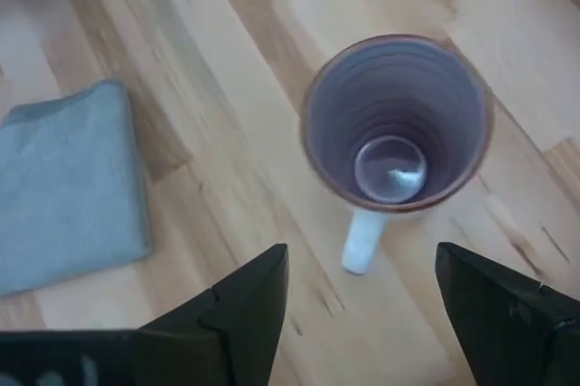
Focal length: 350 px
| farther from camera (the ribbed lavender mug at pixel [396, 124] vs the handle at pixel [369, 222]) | the ribbed lavender mug |
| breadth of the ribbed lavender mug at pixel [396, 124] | 8.4cm |
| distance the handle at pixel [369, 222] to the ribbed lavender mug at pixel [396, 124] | 9.5cm |
